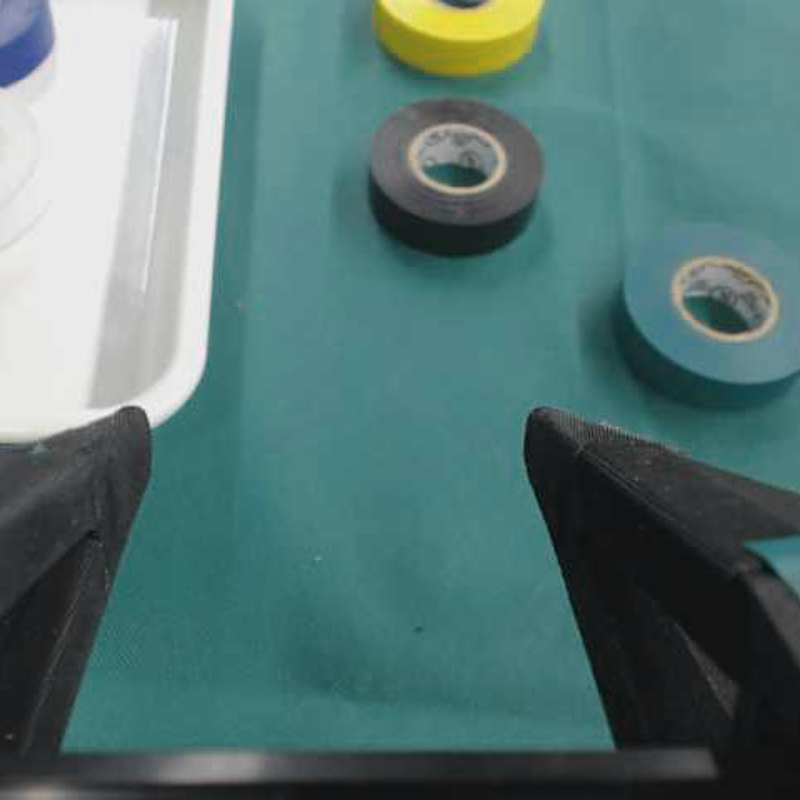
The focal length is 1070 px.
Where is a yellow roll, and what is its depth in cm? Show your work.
Pixel: (475, 37)
Edges: (379, 38), (535, 38)
Apparent span = 535 - 379 = 156 px
Physical span: about 6.8 cm
Depth = focal length * physical span / apparent span = 1070 * 6.8 / 156 = 46.6 cm
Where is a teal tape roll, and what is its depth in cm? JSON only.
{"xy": [724, 320], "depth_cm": 39.2}
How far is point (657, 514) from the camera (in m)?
0.12
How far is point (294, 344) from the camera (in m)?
0.38
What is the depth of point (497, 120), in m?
0.42
